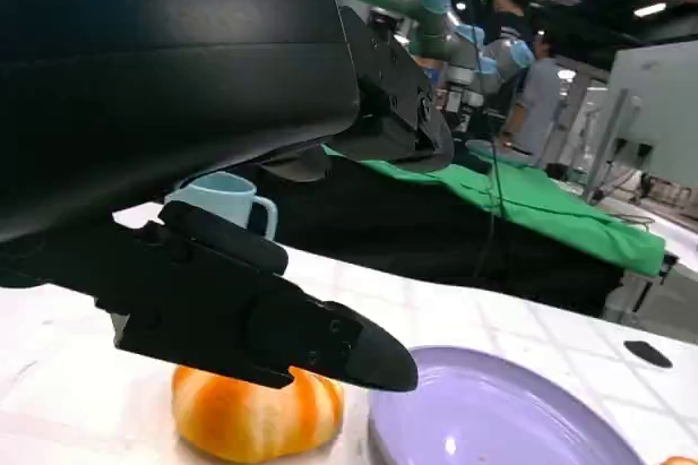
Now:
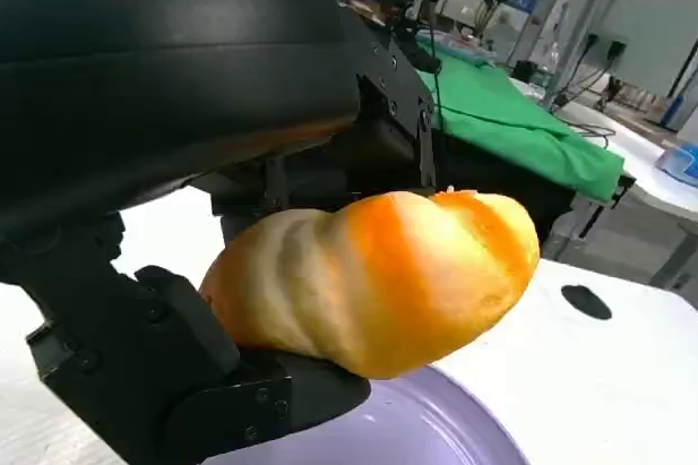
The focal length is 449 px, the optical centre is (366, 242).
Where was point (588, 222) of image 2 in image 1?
[639, 298]
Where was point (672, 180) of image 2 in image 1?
out of view
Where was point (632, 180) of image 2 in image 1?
[675, 258]
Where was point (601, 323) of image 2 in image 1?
[663, 370]
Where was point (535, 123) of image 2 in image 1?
[581, 212]
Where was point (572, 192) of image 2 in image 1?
[621, 270]
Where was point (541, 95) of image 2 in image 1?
[579, 192]
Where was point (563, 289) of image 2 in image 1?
[625, 343]
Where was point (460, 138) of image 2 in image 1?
[521, 224]
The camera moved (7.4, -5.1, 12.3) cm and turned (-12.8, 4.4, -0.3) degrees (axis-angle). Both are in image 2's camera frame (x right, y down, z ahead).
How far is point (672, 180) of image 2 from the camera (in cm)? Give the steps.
In image 1: out of view, so can't triangulate
Depth ≈ 96.1 cm
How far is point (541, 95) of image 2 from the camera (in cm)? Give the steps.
In image 1: (579, 192)
Lens distortion: small
With the camera's turn undone = (579, 192) rotated by (12.8, -4.4, 0.3) degrees = (548, 91)
Shift in x = 548 − 541 = 7 px, too small to triangulate
Depth ≈ 132.2 cm
